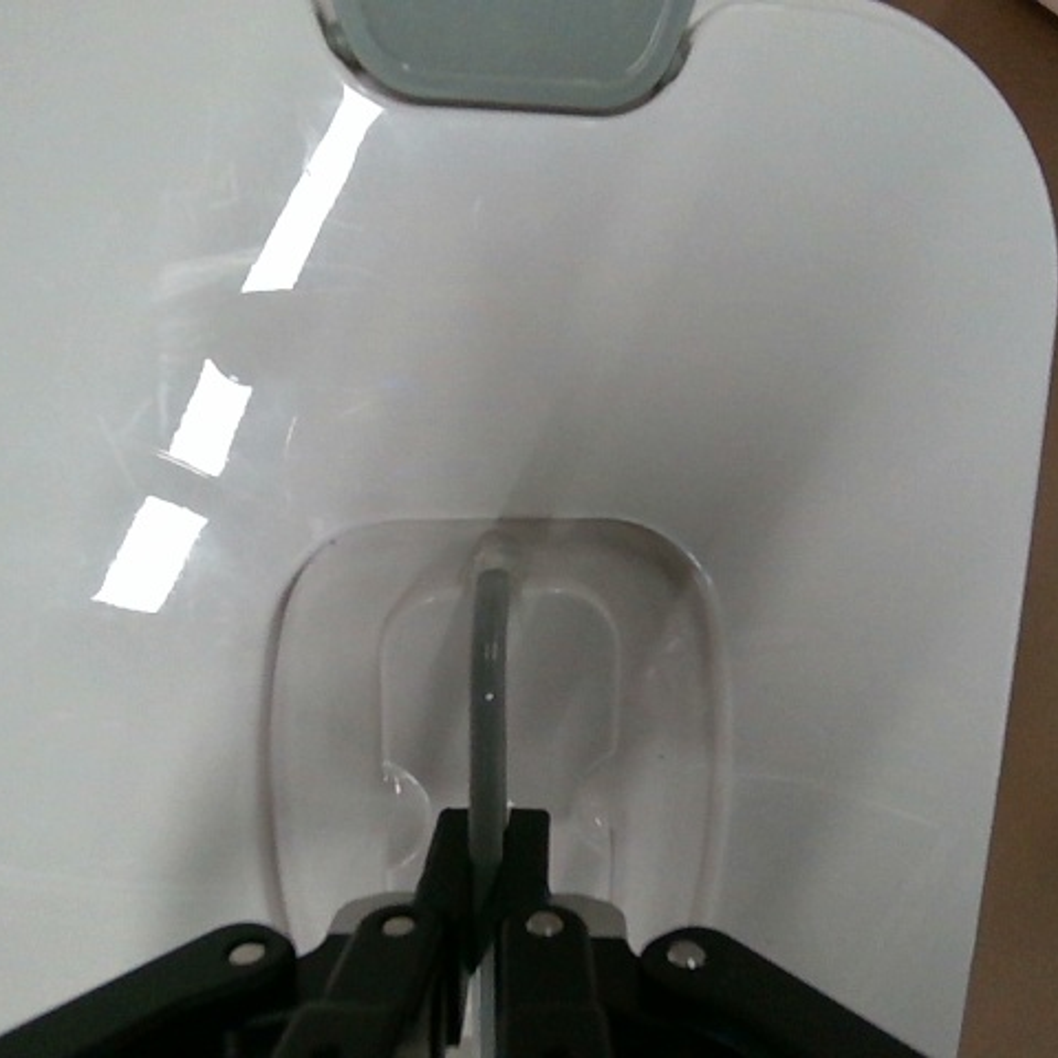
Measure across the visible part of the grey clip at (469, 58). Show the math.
True size ≈ 6.7 cm
Endpoints: (340, 58), (682, 58)
Apparent size = 682 - 340 = 342 px
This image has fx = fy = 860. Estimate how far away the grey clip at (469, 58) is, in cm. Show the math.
Distance from the camera = focal length × true size / apparent size = 860 × 6.7 / 342 = 16.8 cm
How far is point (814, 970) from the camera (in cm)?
20.8
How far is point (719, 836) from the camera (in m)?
0.205
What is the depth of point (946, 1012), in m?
0.214
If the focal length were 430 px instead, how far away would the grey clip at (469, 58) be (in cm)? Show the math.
Distance from the camera = focal length × true size / apparent size = 430 × 6.7 / 342 = 8.4 cm
